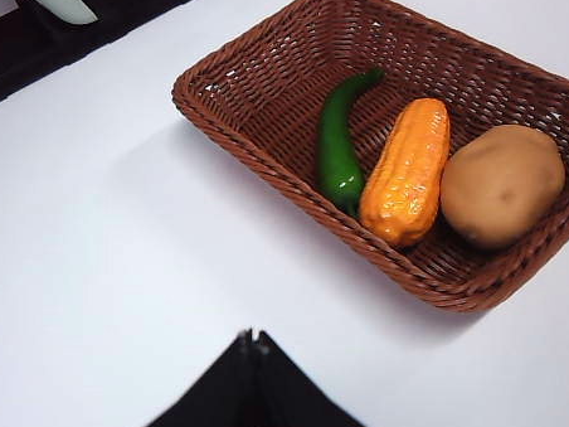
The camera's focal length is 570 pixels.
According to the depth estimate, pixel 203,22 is sixty-two centimetres from the camera.
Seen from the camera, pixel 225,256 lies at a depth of forty-three centimetres.
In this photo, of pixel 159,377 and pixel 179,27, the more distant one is pixel 179,27.
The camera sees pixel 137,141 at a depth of fifty-two centimetres.
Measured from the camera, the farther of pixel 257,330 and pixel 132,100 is pixel 132,100.
